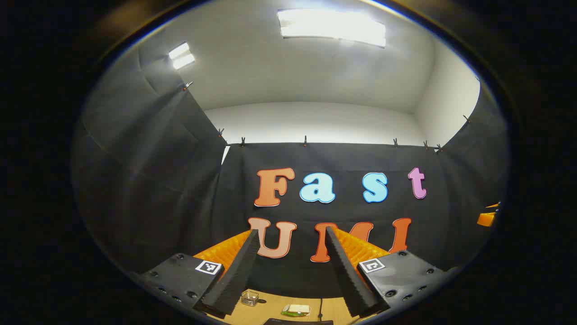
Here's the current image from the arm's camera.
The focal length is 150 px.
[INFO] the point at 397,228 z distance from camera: 580 millimeters
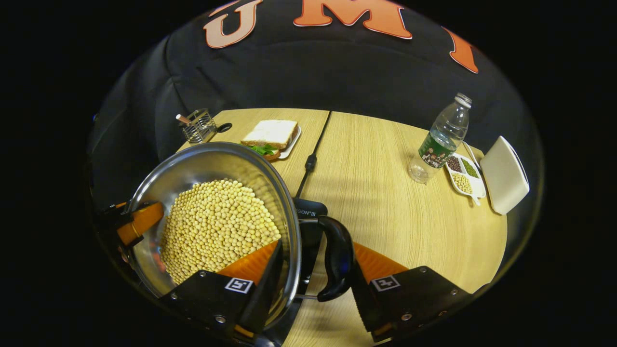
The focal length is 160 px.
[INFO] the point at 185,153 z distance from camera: 171 millimeters
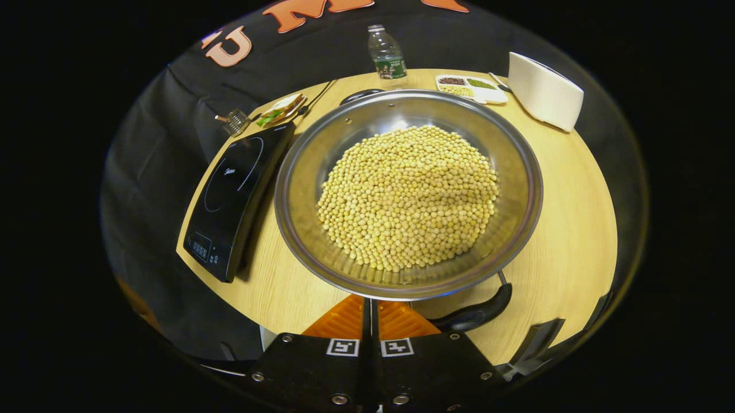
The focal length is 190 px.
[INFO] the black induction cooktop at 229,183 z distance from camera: 277 millimeters
